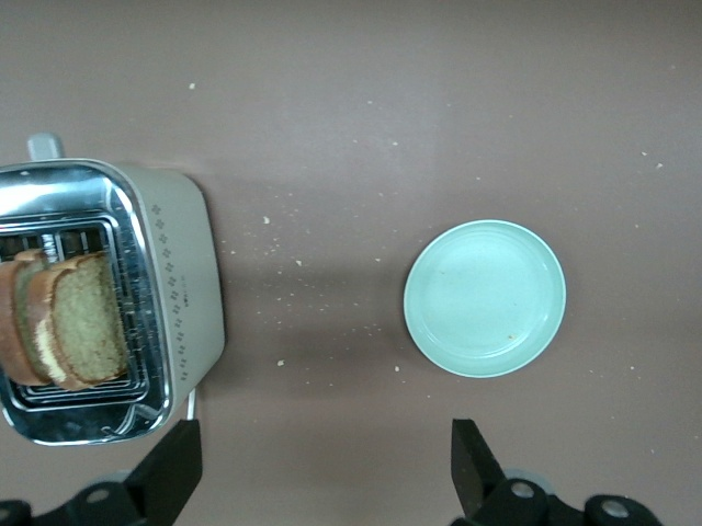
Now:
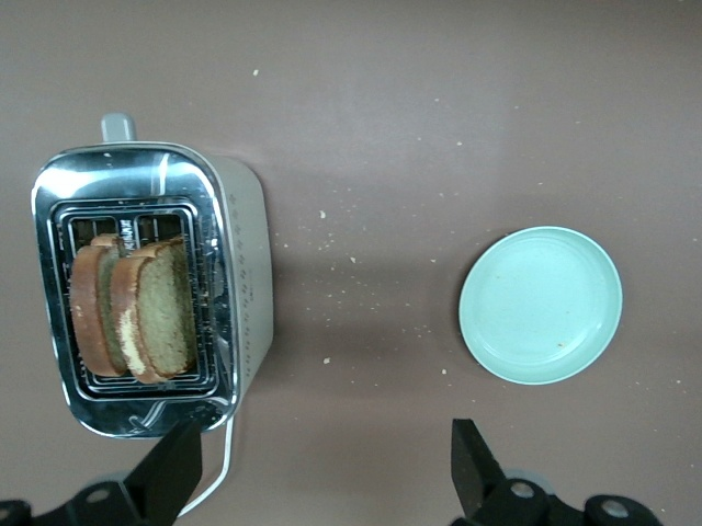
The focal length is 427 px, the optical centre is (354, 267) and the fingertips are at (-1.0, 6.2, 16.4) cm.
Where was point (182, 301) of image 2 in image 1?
[112, 309]
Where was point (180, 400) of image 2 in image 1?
[112, 406]
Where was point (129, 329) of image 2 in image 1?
[46, 338]
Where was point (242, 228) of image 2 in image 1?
[171, 237]
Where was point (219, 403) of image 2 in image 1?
[151, 407]
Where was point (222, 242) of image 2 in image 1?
[142, 251]
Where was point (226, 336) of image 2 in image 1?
[153, 342]
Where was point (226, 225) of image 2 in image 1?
[146, 234]
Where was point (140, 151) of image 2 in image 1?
[56, 168]
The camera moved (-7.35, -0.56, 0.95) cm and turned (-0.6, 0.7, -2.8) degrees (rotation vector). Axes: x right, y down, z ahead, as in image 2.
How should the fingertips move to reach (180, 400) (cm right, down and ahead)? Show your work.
In image 1: (112, 406)
Lens distortion: small
Without the rotation = (112, 406) rotated by (0.6, -0.7, 2.8) degrees = (99, 390)
Disparity in x = 99 - 180 = -81 px
Pixels from centre = 99 - 354 = -255 px
Depth = (focal length · move right - pixels from centre · move ahead) / disparity = (427 · (-7.35) - (-255) · 0.95) / (-81) = (-3138.45 - (-242.25)) / (-81) = -2896.2 / (-81) = 35.8 cm
Right of the camera ≈ -14.8 cm
Down from the camera ≈ 11.3 cm
Offset = (right, down, depth) - fingertips = (-14.8, 11.3, 35.8) - (-1.0, 6.2, 16.4) = (-13.8, 5.1, 19.4) cm
Is that point where the fingertips would close? no
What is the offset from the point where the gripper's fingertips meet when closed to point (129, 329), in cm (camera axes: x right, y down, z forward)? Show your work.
In image 1: (46, 338)
Lens distortion: small
Without the rotation = (46, 338) rotated by (0.6, -0.7, 2.8) degrees = (35, 319)
Disparity in x = 35 - 129 = -94 px
Pixels from centre = 35 - 354 = -319 px
Depth = (focal length · move right - pixels from centre · move ahead) / disparity = (427 · (-7.35) - (-319) · 0.95) / (-94) = (-3138.45 - (-303.05)) / (-94) = -2835.4 / (-94) = 30.2 cm
Right of the camera ≈ -16.1 cm
Down from the camera ≈ 4.4 cm
Offset = (right, down, depth) - fingertips = (-16.1, 4.4, 30.2) - (-1.0, 6.2, 16.4) = (-15.1, -1.8, 13.8) cm
Is that point where the fingertips would close? no
